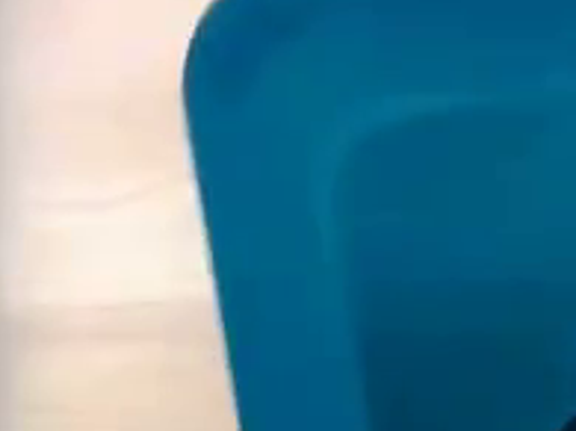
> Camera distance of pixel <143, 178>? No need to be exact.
Approx. 21 cm.
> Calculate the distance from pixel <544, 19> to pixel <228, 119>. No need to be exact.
Approx. 7 cm.
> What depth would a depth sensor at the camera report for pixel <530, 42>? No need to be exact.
Approx. 19 cm.
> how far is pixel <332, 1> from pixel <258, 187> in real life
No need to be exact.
Approx. 4 cm.
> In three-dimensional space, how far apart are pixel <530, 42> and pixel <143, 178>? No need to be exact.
Approx. 8 cm.
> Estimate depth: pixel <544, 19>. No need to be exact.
Approx. 19 cm.
